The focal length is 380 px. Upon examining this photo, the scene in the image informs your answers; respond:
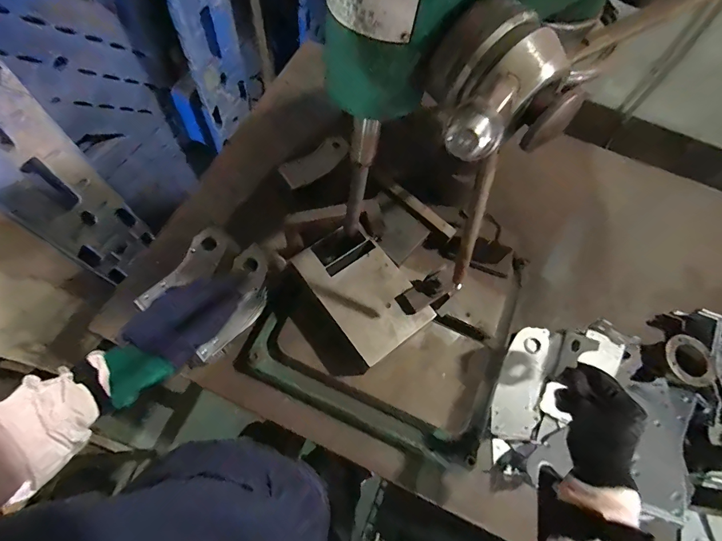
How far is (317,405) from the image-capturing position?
22.29 inches

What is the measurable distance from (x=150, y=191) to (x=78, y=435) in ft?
2.532

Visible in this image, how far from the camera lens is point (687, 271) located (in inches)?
28.49

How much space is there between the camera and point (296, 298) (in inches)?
23.56

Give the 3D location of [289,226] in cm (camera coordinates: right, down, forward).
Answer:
(-10.4, -6.4, 54.6)

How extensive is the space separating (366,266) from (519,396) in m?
0.325

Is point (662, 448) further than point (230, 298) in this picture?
Yes

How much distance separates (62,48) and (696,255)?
3.921 feet

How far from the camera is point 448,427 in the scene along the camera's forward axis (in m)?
0.559

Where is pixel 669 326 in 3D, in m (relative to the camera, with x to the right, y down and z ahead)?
(0.533, 0.096, 0.690)

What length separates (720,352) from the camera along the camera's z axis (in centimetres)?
64.7

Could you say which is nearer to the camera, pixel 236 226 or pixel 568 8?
pixel 568 8

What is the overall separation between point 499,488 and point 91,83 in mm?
991

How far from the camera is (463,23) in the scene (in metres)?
0.238

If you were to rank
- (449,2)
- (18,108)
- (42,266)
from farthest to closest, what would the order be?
1. (42,266)
2. (18,108)
3. (449,2)

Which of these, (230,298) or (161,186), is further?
(161,186)

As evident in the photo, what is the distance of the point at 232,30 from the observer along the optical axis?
77.4cm

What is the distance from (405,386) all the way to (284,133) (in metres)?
0.533

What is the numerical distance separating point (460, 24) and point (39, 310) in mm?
1101

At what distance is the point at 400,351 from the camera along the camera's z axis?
57.0 cm

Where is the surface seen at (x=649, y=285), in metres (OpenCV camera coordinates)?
(0.536, 0.028, 0.738)

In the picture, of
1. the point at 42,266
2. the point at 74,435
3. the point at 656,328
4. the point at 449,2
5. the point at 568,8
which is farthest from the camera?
the point at 42,266

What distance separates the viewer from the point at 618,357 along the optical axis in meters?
0.638
